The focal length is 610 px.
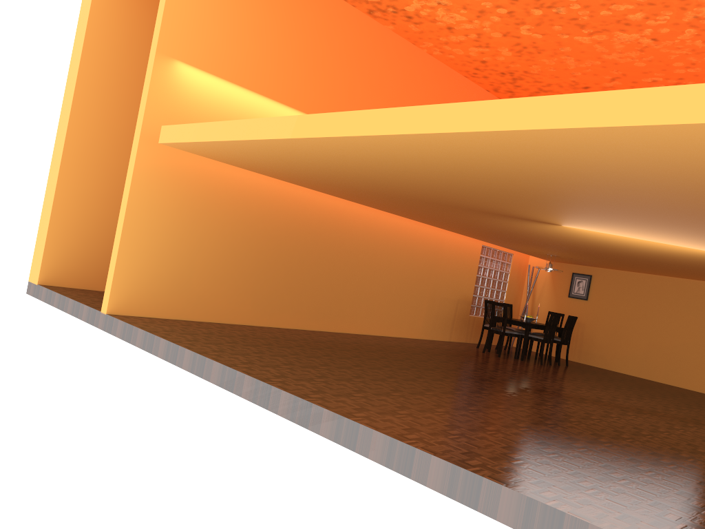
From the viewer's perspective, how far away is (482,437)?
12.4 ft

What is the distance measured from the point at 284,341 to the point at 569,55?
532 centimetres

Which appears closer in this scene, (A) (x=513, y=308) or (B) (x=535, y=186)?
(B) (x=535, y=186)

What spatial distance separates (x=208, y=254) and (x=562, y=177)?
13.4ft

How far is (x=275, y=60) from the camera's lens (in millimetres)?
7073

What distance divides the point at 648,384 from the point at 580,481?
689 centimetres

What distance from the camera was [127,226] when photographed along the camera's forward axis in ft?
19.9

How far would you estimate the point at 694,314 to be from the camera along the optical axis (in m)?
9.62

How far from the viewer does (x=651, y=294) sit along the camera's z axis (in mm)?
10107

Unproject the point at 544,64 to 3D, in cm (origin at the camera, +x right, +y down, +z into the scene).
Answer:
(269, -280, 853)

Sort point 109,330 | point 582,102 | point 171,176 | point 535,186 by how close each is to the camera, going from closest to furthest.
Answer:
point 582,102
point 535,186
point 109,330
point 171,176

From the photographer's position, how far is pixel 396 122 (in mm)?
3664

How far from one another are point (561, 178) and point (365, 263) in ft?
15.5

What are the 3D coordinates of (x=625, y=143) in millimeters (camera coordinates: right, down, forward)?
(1328, -588, 2969)

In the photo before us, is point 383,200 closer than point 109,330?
No

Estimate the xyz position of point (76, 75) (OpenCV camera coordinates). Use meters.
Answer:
(-3.40, -2.33, 7.51)

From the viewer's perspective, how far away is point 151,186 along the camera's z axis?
244 inches

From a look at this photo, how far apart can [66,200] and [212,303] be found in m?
2.43

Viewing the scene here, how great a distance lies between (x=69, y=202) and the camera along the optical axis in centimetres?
760

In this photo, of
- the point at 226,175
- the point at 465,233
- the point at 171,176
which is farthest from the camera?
the point at 465,233

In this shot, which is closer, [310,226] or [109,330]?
[109,330]

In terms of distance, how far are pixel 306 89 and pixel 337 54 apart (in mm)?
710

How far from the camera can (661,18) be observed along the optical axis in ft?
21.9
